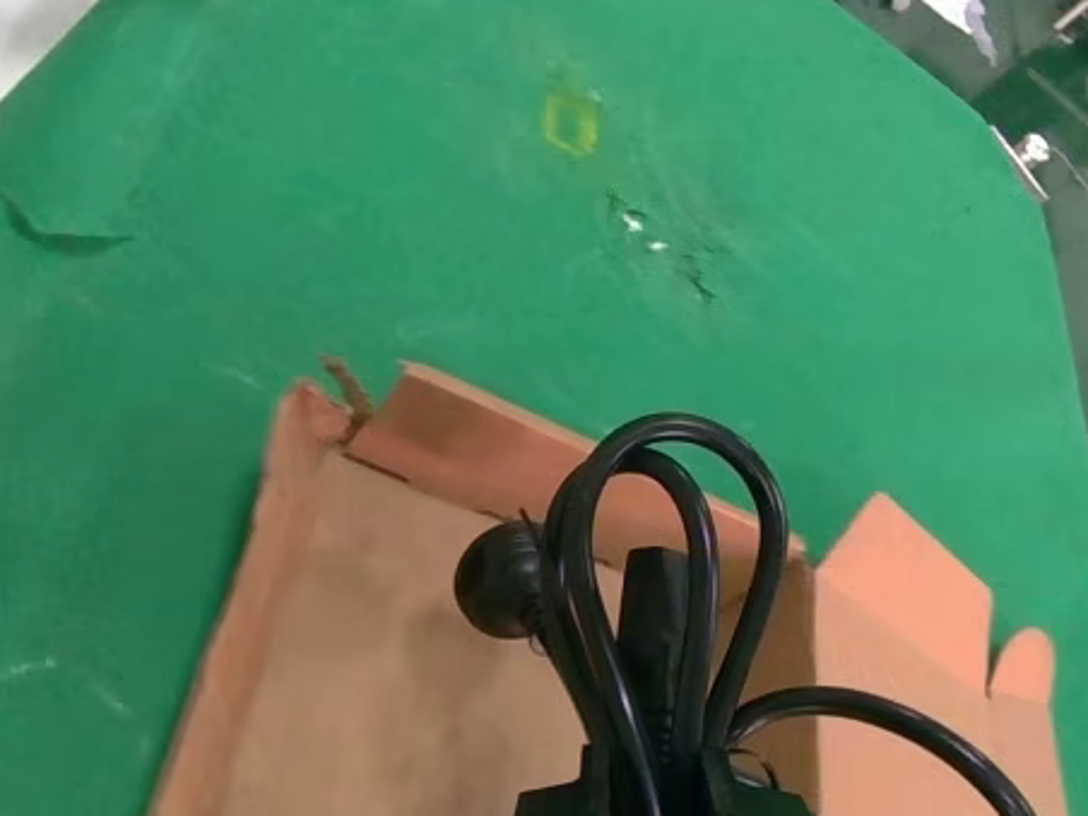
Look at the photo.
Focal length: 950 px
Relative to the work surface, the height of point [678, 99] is 0.000 m.
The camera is 0.295 m above the work surface.
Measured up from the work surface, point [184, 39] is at 0.025 m.
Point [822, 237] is 0.000 m above the work surface.
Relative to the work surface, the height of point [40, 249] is 0.017 m.
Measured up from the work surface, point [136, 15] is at 0.025 m.
